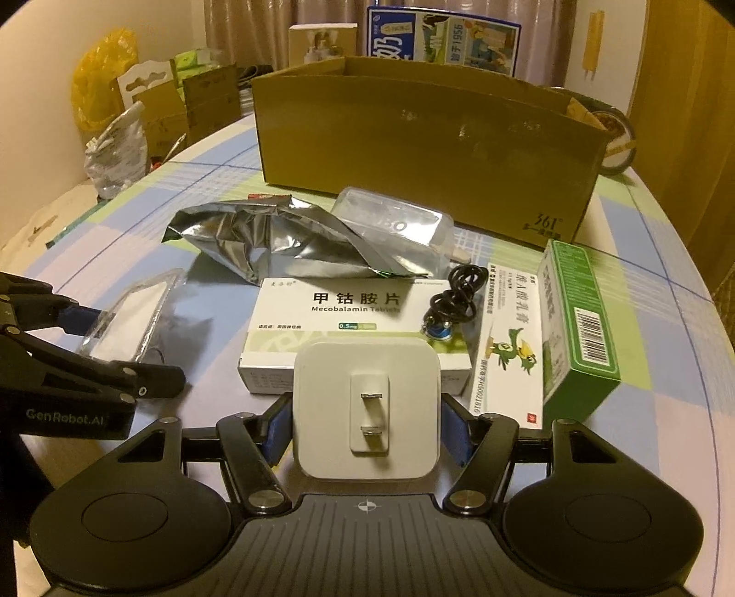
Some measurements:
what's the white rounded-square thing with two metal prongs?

It's a plug-in power adapter.

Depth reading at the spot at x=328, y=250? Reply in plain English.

About 19.9 cm.

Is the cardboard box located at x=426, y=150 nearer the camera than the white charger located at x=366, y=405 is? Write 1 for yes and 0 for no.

0

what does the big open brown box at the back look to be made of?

Cardboard

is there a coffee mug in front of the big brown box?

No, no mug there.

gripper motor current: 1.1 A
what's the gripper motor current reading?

The gripper motor current is 1.1 A.

